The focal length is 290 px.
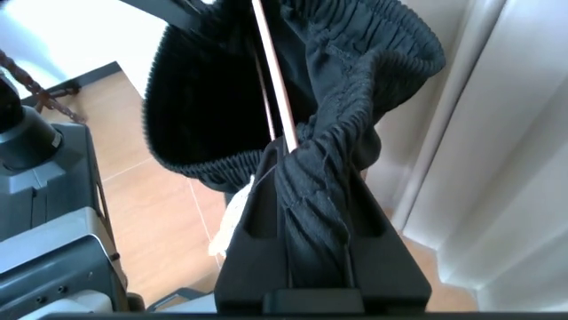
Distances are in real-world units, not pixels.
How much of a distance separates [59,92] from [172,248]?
1.677 m

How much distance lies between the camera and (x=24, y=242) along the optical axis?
37.6 centimetres

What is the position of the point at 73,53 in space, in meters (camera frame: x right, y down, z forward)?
(-1.461, -0.749, 1.980)

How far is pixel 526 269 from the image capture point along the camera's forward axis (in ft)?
2.716

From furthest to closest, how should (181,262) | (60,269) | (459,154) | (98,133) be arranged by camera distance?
(98,133)
(181,262)
(459,154)
(60,269)

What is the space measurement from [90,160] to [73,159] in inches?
0.92

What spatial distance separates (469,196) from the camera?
875 mm

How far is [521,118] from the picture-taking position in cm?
61.9

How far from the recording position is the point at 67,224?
1.280 ft

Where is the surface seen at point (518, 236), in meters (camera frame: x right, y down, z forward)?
(0.658, 0.209, 0.766)

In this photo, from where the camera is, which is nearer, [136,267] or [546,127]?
[546,127]

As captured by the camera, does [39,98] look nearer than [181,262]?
No

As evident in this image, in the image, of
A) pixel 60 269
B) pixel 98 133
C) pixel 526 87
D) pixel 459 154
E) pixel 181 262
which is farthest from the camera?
pixel 98 133

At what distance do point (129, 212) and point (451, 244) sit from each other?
145.0 centimetres

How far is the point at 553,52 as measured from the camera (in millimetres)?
504

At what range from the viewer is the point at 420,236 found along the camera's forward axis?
1.185 metres

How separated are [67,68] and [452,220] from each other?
2.543 m

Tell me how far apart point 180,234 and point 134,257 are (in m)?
0.221

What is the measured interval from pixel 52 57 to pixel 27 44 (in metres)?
0.143

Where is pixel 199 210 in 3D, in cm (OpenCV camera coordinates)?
(-39.2, 24.3, 137.4)

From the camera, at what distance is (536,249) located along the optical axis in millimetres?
777

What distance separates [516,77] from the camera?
561 millimetres

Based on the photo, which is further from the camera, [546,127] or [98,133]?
[98,133]
